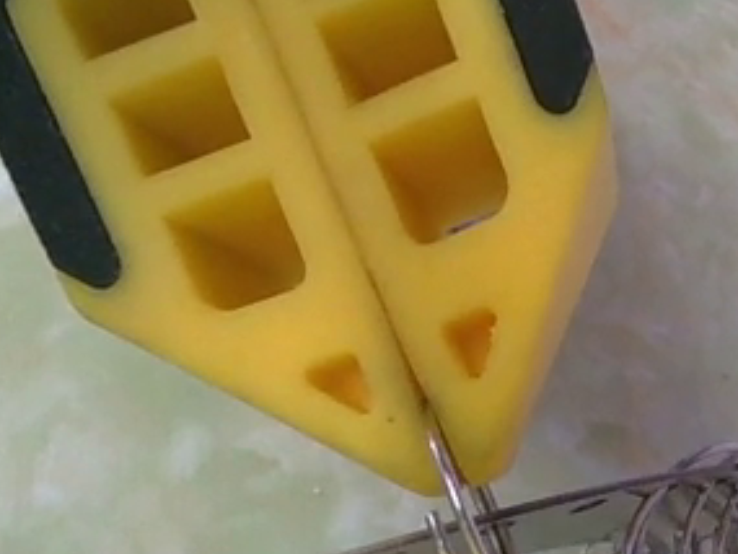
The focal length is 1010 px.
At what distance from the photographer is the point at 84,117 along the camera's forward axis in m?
0.09

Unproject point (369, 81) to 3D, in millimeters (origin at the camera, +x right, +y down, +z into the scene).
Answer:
(0, -18, 92)

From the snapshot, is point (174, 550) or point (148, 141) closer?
point (148, 141)

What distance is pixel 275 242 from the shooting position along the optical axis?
0.319ft

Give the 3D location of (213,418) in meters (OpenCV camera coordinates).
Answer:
(-0.045, 0.041, 0.311)

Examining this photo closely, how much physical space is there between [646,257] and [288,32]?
0.30 metres

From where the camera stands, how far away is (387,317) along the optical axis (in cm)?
9.1

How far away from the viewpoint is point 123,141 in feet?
0.30

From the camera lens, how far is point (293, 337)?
9.1 cm

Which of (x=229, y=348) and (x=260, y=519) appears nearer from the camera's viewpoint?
(x=229, y=348)

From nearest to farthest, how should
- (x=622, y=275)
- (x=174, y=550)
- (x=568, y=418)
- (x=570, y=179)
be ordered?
(x=570, y=179) → (x=174, y=550) → (x=568, y=418) → (x=622, y=275)

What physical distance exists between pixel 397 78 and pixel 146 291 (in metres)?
0.03

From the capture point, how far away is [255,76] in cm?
8.8

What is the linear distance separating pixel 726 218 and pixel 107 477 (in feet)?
0.80

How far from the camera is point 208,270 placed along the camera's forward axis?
9.4 centimetres

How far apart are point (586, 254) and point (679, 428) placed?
0.856 feet

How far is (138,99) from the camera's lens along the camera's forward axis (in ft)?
0.30

